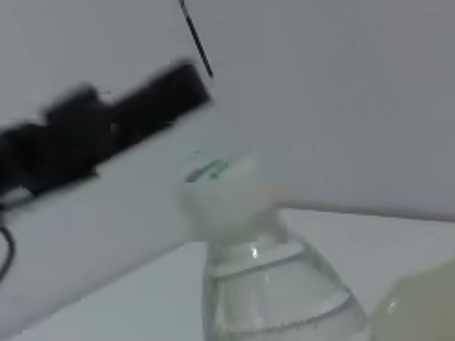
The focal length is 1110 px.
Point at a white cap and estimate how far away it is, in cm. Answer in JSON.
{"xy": [225, 196], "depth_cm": 38.1}
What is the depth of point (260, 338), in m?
0.379
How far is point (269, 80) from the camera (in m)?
0.933
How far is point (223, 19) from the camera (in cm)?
95.5
